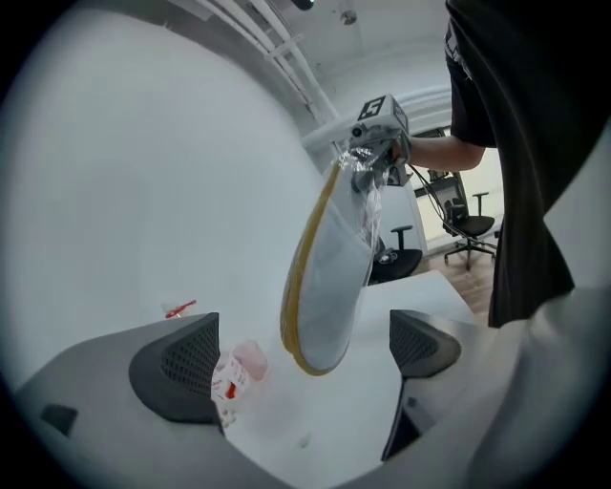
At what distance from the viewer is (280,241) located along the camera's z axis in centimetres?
65.2

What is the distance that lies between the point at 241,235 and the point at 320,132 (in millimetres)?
1763

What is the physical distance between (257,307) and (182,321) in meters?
0.400

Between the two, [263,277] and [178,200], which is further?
[263,277]

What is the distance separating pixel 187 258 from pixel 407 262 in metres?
1.460

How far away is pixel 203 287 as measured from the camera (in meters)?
0.301

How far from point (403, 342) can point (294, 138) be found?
1.843m

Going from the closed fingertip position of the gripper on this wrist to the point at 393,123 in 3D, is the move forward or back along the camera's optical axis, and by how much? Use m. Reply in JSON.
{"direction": "forward", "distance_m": 0.048}

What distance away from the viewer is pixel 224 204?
0.424m

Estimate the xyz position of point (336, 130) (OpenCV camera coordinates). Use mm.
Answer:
(366, -1375, 1461)

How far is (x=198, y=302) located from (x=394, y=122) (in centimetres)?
51.2

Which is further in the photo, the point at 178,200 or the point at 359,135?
the point at 178,200

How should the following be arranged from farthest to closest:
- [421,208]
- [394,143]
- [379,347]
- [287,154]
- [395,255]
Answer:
[421,208] → [395,255] → [287,154] → [379,347] → [394,143]

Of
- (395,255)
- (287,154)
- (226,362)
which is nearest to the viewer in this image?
(226,362)

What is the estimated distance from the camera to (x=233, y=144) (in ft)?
1.707

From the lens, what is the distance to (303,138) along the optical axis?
1.613m

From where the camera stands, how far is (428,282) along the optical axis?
0.399 m

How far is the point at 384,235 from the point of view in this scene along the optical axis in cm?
186.7

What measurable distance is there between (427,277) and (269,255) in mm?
600

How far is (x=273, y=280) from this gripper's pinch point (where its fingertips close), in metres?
0.451

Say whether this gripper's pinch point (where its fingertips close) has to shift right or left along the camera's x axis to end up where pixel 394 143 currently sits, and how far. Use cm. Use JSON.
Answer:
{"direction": "right", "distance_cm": 12.7}

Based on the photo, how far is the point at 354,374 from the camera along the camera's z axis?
23.9 cm

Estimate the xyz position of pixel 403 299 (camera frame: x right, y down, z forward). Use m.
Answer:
(0.309, 0.178, 0.392)

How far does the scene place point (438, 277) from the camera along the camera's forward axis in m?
0.390

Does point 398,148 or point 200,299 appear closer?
point 398,148

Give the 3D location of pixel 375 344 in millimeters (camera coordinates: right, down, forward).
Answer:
(171, 249, 293)

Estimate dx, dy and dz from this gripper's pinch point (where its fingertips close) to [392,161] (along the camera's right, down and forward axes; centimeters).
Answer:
(13.4, -18.8, 8.7)
